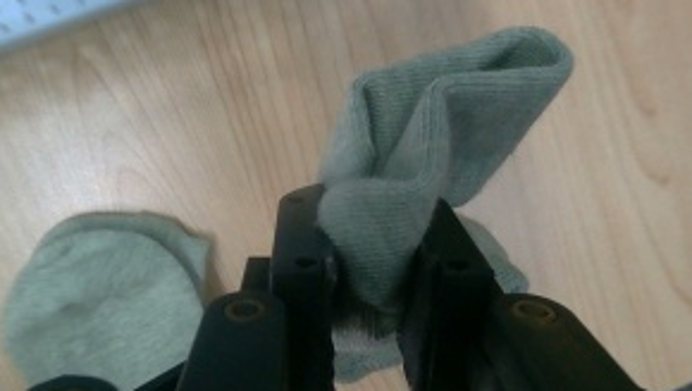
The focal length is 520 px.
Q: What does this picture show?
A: It shows a black gripper holding a grey-green knit item, likely a sock, over a light wood-grain surface with another piece of similar fabric nearby.
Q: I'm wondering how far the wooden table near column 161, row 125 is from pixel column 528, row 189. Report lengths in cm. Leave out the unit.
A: 16.2
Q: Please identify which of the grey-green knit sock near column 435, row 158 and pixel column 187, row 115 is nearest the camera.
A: grey-green knit sock near column 435, row 158
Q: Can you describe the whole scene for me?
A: A black gripper is pinching a piece of grey-green ribbed knit fabric that looks like a sock, above a light wood-grain surface. Another grey-green piece of fabric with a rounded shape lies to the left. Part of a pale grey object with a pattern of small marks or holes shows in the top left corner.
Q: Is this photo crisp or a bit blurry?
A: It's a bit soft and blurry, with fine details hard to make out.
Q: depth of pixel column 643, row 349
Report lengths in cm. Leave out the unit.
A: 27.1
